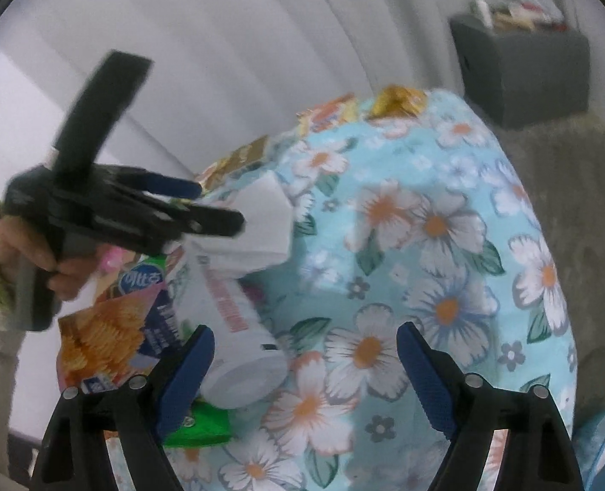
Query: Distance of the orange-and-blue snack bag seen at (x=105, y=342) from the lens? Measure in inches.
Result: ~6.8 inches
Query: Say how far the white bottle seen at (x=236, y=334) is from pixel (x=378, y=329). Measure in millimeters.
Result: ~94 millimeters
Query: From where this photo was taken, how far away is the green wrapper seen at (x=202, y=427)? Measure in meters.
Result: ~0.150 meters
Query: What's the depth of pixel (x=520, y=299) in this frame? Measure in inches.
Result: ~4.7 inches
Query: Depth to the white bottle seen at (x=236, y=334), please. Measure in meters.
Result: ~0.156 meters
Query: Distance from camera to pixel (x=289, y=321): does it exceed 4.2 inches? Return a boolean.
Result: true
